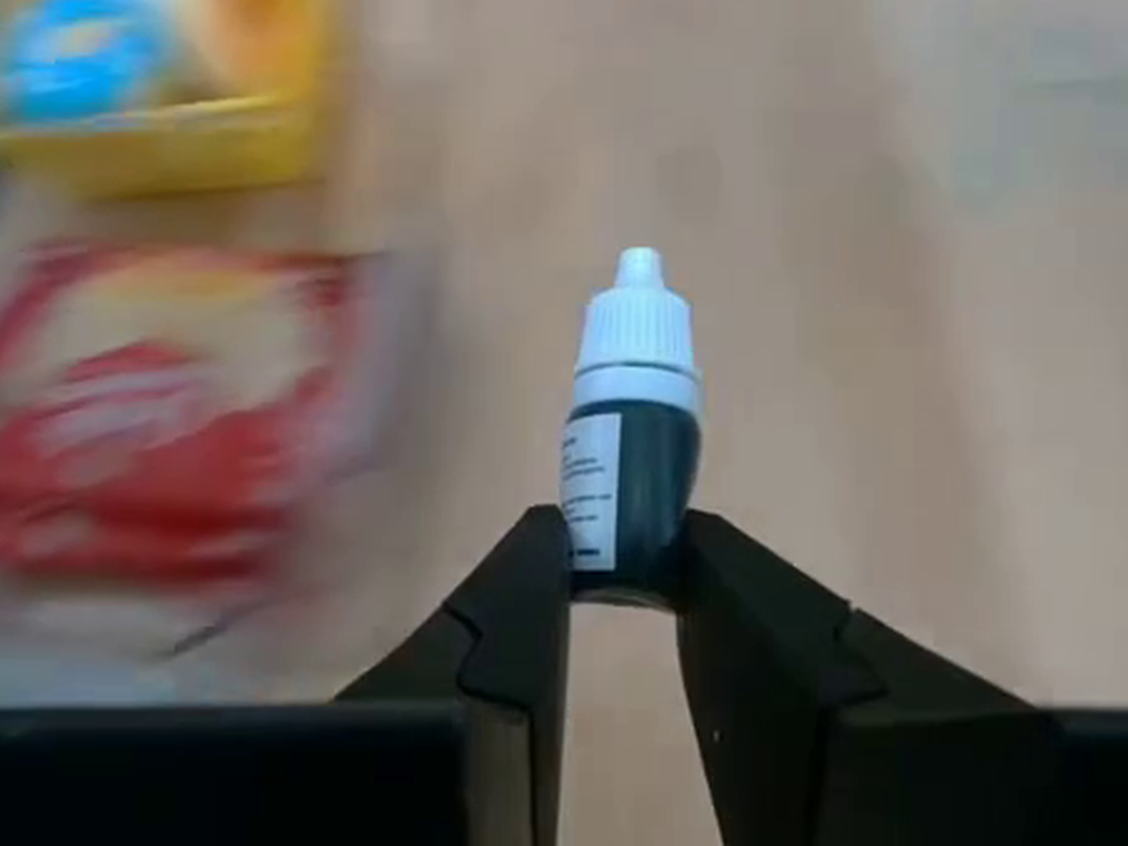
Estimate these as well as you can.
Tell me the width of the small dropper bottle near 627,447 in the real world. Probably around 0.7 inches.
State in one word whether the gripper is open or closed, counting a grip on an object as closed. Closed
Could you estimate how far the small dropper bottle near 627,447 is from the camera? Roughly 3.9 inches.
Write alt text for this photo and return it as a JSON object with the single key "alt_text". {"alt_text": "A black gripper holds a small dark bottle with a white cap above a light brown surface, with blurred red and yellow packages to the left."}
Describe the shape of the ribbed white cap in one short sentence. It is roughly cylindrical and narrows to a small rounded tip at the top.
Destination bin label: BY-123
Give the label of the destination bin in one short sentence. The destination bin is labelled BY-123.
